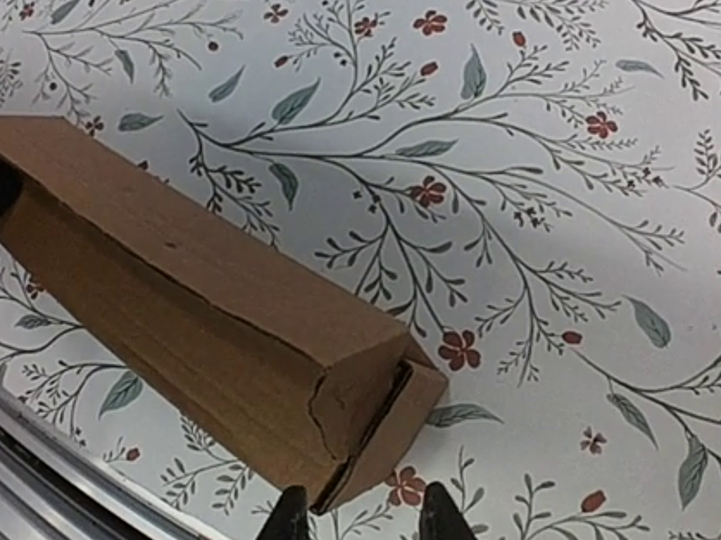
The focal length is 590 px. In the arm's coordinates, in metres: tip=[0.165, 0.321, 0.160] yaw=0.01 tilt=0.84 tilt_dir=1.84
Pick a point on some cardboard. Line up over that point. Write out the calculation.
Cardboard: at (345, 389)
Going straight down, the gripper lands at: (457, 455)
Offset right in the image ~ -0.011 m
Offset up in the image ~ 0.023 m
Image right, in the arm's axes = (cos(yaw), sin(yaw)) = (cos(0.01), sin(0.01)) = (1.000, 0.010)
Image up, in the arm's axes = (-sin(yaw), cos(yaw)) = (-0.010, 1.000)
Move = offset right * image right + offset up * image up = -0.011 * (1.000, 0.010) + 0.023 * (-0.010, 1.000) = (-0.011, 0.023) m
Target = tip + move = (0.165, 0.321) + (-0.011, 0.023) = (0.154, 0.344) m
Length of the move = sqrt((-0.011)**2 + 0.023**2) = 0.025 m
Lined up to begin with (within 0.02 m)? 0.025 >= 0.02, so no
